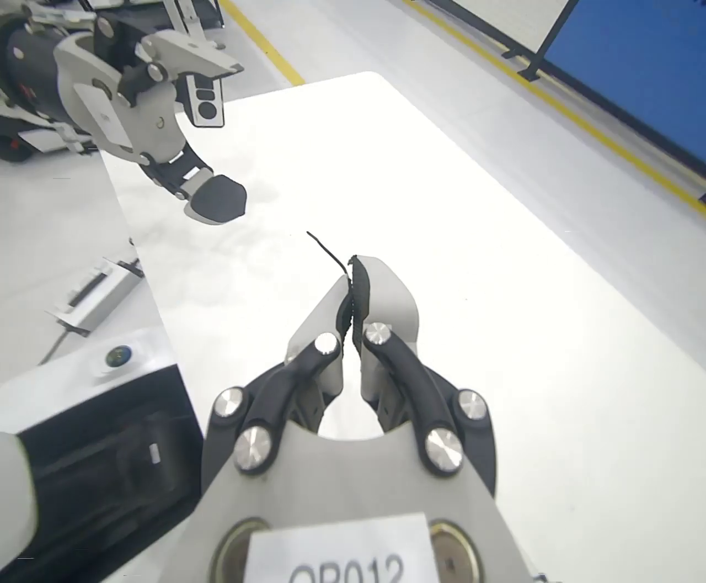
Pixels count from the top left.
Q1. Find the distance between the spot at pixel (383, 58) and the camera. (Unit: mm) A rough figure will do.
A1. 1767

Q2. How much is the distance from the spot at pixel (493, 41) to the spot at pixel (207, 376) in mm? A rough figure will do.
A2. 2817

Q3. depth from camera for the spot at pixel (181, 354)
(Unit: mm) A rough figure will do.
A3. 284

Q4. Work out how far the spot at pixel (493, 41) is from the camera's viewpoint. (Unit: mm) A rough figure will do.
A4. 1927

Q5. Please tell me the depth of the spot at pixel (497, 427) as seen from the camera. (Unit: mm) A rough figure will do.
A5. 291

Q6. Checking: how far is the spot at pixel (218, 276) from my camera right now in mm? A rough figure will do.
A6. 331

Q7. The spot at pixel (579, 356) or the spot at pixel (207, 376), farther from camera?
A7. spot at pixel (579, 356)

